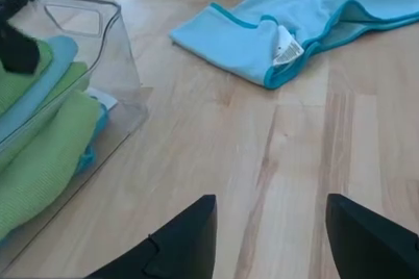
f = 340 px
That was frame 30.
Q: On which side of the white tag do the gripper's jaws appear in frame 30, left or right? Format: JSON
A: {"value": "left"}
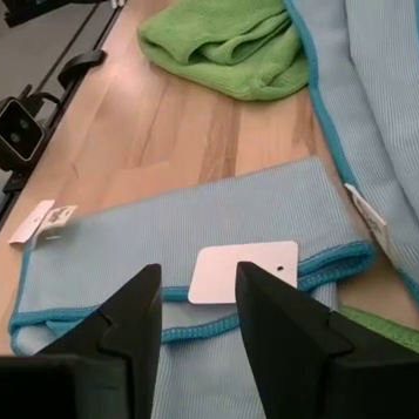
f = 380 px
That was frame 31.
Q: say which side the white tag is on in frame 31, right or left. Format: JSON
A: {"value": "left"}
